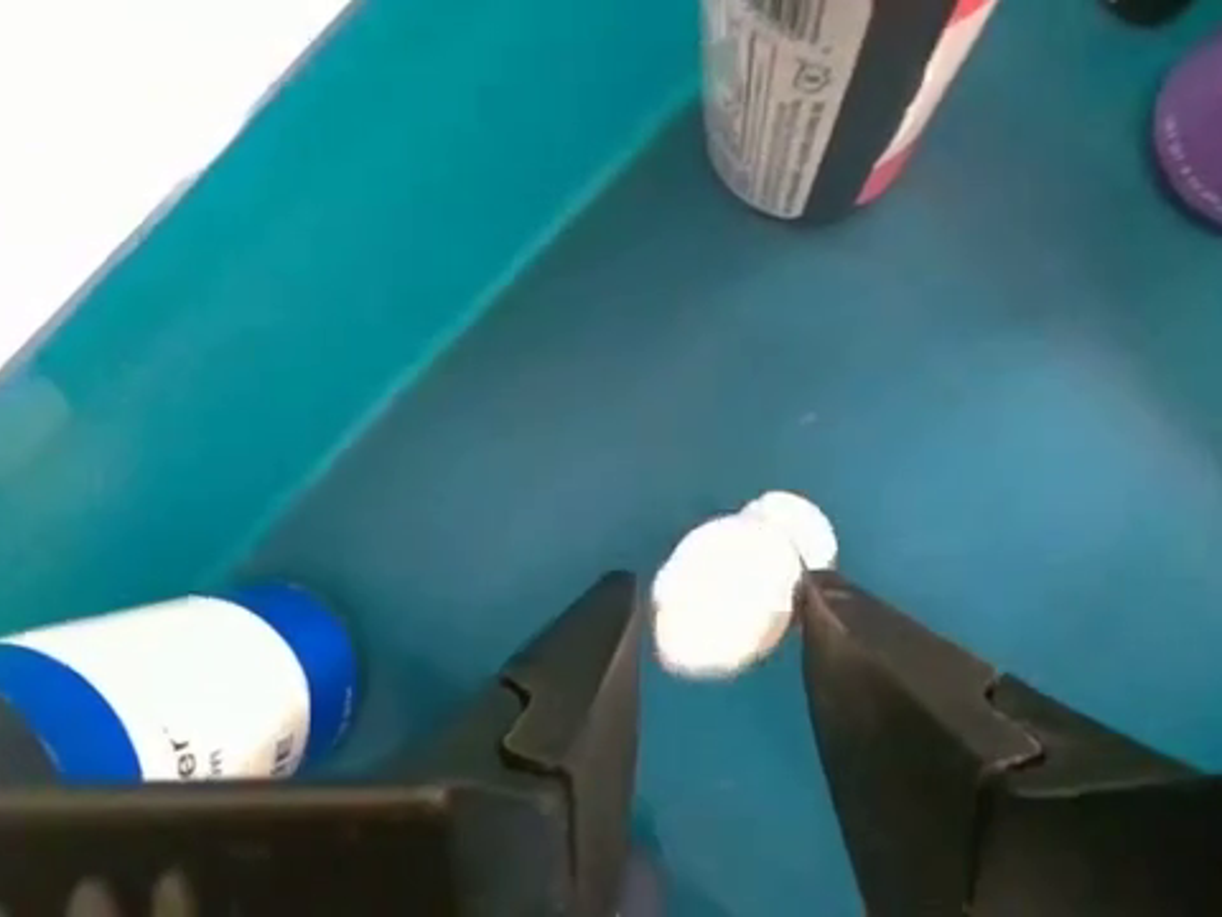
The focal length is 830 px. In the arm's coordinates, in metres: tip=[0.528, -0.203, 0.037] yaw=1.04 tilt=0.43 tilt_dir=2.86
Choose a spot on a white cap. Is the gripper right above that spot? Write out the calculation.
White cap: pixel (729, 574)
Where the gripper would land: (727, 603)
Offset right in the picture ≈ 0.000 m
Offset up in the picture ≈ 0.004 m
Picture right, in the arm's axes = (cos(yaw), sin(yaw)) = (cos(1.04), sin(1.04)) = (0.506, 0.862)
Picture up, in the arm's axes = (-sin(yaw), cos(yaw)) = (-0.862, 0.506)
Move = offset right * picture right + offset up * picture up = 0.000 * (0.506, 0.862) + 0.004 * (-0.862, 0.506) = (-0.003, 0.002) m
Goal = tip + move = (0.528, -0.203) + (-0.003, 0.002) = (0.525, -0.201) m
Distance to move = sqrt((-0.003)^2 + 0.002^2) = 0.004 m
Lined up (within 0.02 m)? 0.004 < 0.02, so yes
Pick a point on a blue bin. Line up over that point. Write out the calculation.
Blue bin: pixel (1098, 406)
Where the gripper would land: (727, 603)
Offset right in the picture ≈ 0.062 m
Offset up in the picture ≈ 0.029 m
Picture right, in the arm's axes = (cos(yaw), sin(yaw)) = (cos(1.04), sin(1.04)) = (0.506, 0.862)
Picture up, in the arm's axes = (-sin(yaw), cos(yaw)) = (-0.862, 0.506)
Move = offset right * picture right + offset up * picture up = 0.062 * (0.506, 0.862) + 0.029 * (-0.862, 0.506) = (0.006, 0.068) m
Goal = tip + move = (0.528, -0.203) + (0.006, 0.068) = (0.534, -0.135) m
Distance to move = sqrt(0.006^2 + 0.068^2) = 0.068 m
Already lined up (within 0.02 m)? 0.068 >= 0.02, so no
